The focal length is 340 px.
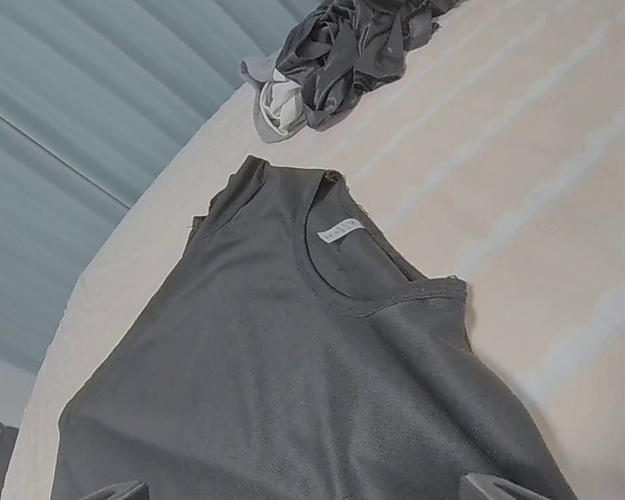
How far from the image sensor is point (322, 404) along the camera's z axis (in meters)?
0.184

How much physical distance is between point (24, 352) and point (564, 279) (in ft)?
9.401

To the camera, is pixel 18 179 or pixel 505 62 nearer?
pixel 505 62

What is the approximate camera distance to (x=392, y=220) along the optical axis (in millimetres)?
249

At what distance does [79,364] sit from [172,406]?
19.65 inches

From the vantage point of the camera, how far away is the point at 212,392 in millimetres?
256

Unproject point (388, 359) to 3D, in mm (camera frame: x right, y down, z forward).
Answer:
(41, 57, 172)

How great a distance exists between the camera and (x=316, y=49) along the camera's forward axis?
423mm

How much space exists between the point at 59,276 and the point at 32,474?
1.568 m

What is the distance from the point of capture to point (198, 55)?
1.413m

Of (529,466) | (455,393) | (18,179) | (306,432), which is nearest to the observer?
(529,466)

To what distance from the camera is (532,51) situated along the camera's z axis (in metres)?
0.263

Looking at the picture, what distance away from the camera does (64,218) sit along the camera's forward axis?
5.178 ft

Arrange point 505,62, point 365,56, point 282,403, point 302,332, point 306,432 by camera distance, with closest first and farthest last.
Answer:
1. point 306,432
2. point 282,403
3. point 302,332
4. point 505,62
5. point 365,56

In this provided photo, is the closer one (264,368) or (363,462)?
(363,462)

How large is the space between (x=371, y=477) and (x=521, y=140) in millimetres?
229

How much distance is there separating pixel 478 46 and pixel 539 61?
3.75 inches

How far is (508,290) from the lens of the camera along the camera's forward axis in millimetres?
160

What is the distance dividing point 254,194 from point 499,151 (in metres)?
0.277

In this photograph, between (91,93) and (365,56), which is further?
(91,93)

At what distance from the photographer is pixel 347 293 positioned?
0.746 feet

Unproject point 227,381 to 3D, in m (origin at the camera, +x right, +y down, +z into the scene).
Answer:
(-0.068, 0.102, 0.253)

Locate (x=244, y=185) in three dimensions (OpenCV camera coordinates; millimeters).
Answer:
(-84, -82, 429)
